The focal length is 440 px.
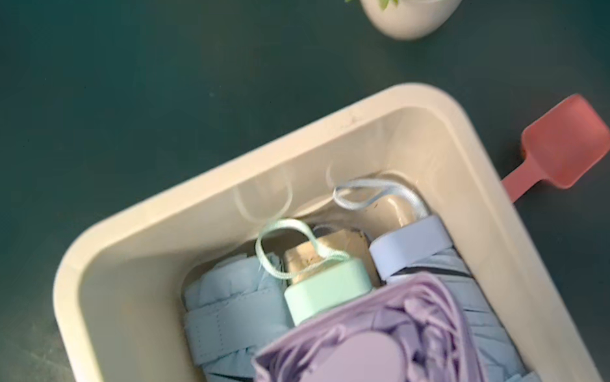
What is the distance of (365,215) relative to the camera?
333 millimetres

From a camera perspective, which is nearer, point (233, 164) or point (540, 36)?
point (233, 164)

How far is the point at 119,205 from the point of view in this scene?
381mm

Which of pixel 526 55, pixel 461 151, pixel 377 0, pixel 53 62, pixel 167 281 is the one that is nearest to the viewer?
pixel 461 151

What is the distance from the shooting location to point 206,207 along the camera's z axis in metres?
0.238

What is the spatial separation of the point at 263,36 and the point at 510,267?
28.5 centimetres

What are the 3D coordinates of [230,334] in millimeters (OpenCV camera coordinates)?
(-45, 86, 284)

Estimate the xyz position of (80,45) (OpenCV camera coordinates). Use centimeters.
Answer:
(-19.1, -11.7, 41.7)

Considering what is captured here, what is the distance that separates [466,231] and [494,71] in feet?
0.588

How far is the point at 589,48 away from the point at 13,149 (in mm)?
507

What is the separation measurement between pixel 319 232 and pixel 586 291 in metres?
0.225

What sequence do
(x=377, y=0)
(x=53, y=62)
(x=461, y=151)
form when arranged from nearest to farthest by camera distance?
(x=461, y=151), (x=377, y=0), (x=53, y=62)

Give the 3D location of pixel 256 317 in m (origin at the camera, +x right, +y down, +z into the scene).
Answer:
(-0.029, 0.076, 0.286)

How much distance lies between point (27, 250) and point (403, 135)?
1.022ft

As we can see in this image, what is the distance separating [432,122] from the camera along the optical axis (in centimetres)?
23.2

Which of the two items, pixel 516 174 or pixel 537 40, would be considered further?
pixel 537 40

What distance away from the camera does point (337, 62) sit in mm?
392

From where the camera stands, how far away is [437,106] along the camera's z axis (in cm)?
22.5

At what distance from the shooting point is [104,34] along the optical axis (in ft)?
1.370

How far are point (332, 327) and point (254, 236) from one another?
24.0 centimetres

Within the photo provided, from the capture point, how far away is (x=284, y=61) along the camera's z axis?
397mm

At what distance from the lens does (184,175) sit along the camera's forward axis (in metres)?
0.382
